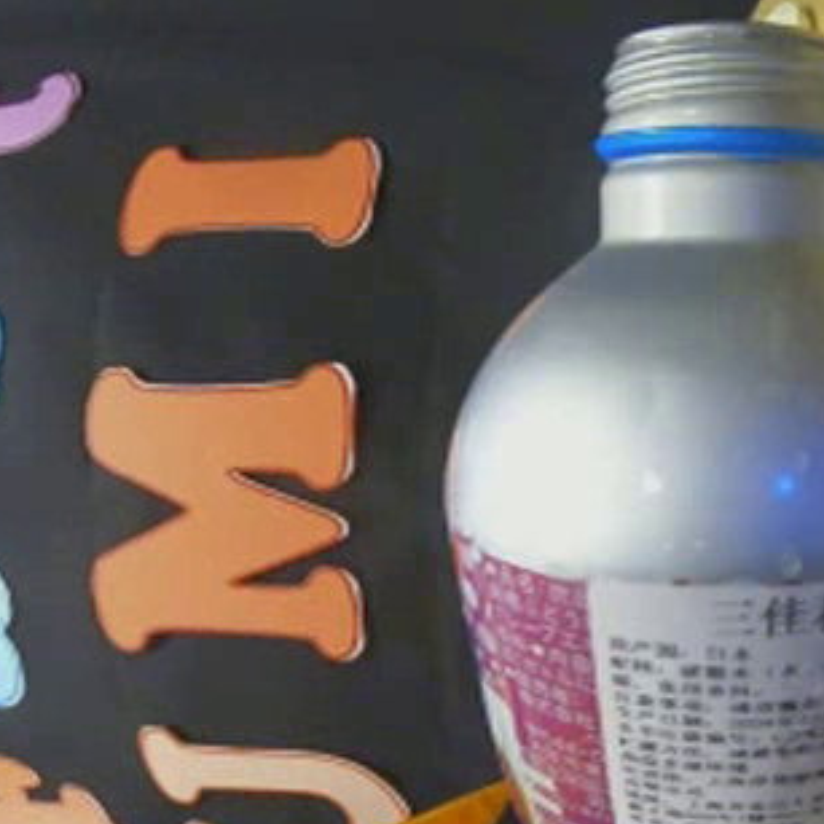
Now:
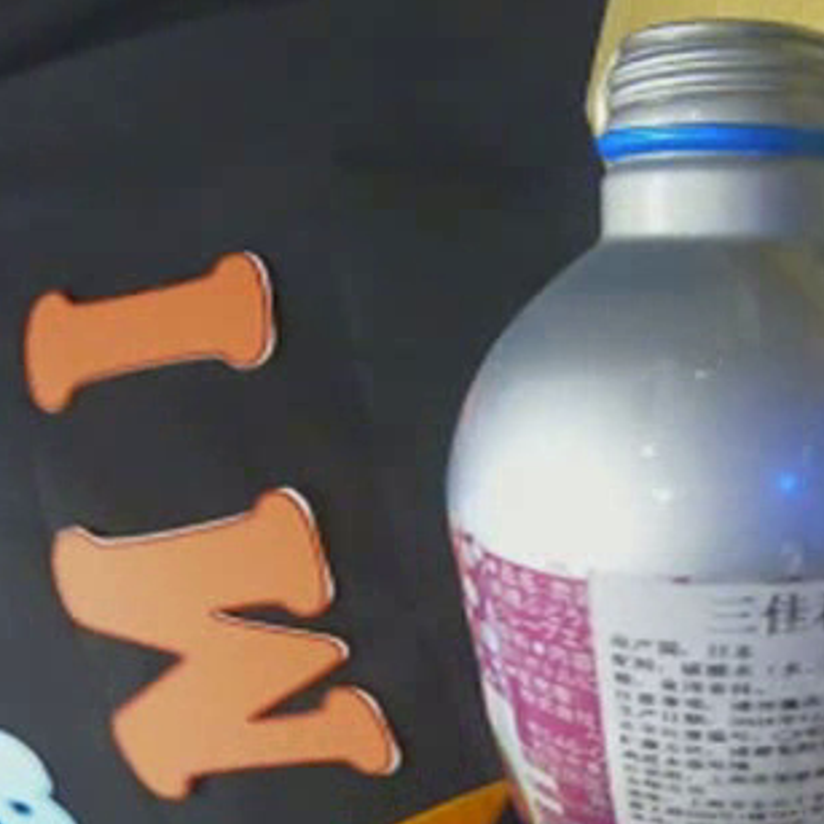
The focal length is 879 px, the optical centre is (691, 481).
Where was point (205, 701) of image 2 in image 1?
[192, 558]
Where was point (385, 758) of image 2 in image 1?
[350, 643]
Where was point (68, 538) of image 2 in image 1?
[111, 376]
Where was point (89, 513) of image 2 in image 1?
[139, 357]
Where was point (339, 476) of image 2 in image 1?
[391, 362]
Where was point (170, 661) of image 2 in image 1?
[172, 512]
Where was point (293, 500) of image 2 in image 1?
[340, 375]
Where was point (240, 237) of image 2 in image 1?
[364, 123]
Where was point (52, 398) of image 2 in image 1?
[137, 244]
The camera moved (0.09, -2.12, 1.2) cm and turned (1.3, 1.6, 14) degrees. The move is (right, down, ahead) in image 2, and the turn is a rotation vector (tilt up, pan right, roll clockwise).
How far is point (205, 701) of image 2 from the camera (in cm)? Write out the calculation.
Same point in image 1: (192, 558)
Lens distortion: too large to triangulate
Estimated depth: about 57.6 cm
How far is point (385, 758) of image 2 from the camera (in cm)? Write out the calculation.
Same point in image 1: (350, 643)
Lens distortion: too large to triangulate
Estimated depth: about 62.3 cm
